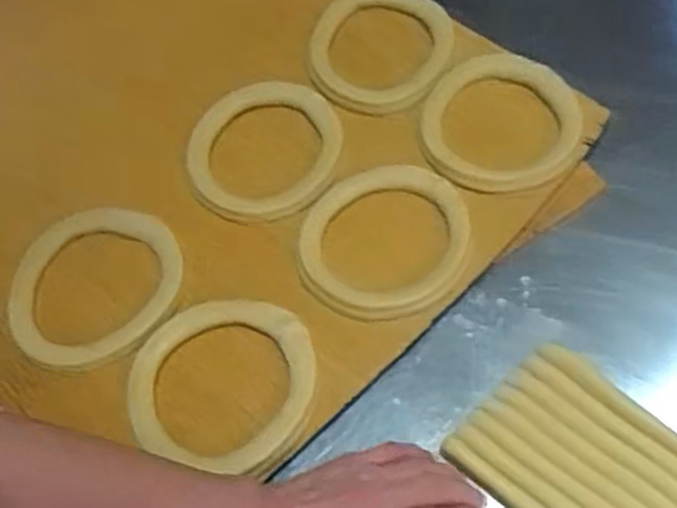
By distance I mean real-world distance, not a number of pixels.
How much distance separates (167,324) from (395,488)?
24.1cm

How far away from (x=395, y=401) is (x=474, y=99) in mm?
301

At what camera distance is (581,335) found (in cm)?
60.9

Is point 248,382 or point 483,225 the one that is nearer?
point 248,382

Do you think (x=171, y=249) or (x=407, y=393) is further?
(x=171, y=249)

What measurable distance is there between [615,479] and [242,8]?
585mm

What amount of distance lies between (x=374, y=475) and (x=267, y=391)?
12.6 cm

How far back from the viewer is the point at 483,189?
0.679 metres

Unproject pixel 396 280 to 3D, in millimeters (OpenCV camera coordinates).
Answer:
(48, 22, 636)

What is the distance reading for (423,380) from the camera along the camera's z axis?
0.612 meters

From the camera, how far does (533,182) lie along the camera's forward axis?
66.9 centimetres

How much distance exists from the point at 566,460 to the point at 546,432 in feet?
0.077

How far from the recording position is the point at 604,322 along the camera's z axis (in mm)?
614

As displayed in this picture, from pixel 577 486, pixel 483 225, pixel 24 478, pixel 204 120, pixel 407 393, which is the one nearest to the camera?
pixel 24 478

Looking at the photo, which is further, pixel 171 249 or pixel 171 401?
pixel 171 249

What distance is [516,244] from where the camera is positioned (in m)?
0.658

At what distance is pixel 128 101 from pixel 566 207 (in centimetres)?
44.7

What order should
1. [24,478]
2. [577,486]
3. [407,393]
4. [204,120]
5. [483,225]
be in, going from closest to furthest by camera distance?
1. [24,478]
2. [577,486]
3. [407,393]
4. [483,225]
5. [204,120]

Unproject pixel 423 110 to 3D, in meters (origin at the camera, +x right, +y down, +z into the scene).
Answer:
(0.080, -0.135, 0.739)

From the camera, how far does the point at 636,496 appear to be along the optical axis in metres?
0.525

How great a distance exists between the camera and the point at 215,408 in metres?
0.602

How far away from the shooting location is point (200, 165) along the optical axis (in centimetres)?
73.6

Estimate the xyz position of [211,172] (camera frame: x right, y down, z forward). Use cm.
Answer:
(-11.6, -7.4, 72.8)
